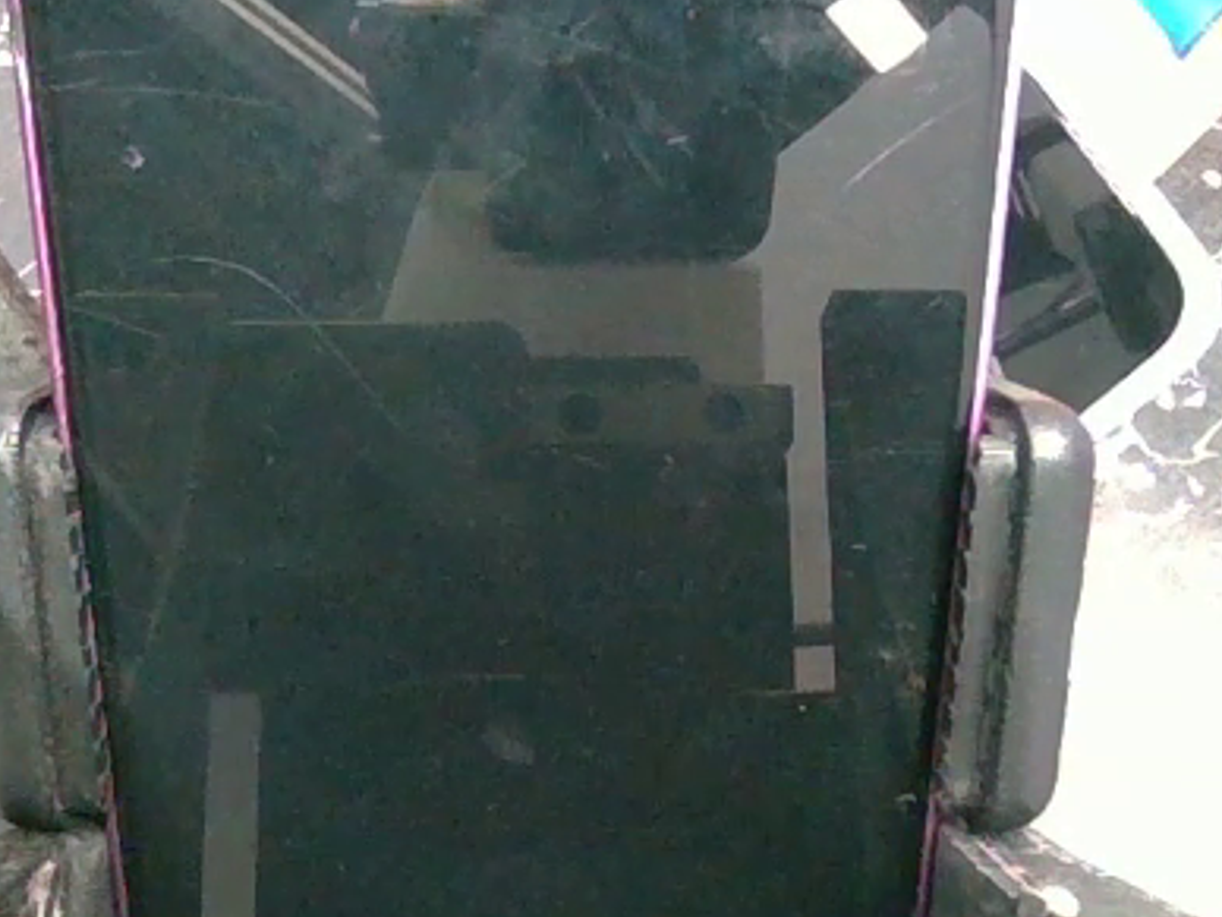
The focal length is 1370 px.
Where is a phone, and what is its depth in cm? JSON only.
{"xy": [521, 130], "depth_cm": 9.4}
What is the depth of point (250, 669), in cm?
10.4
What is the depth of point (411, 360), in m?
0.10
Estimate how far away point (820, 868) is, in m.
0.12
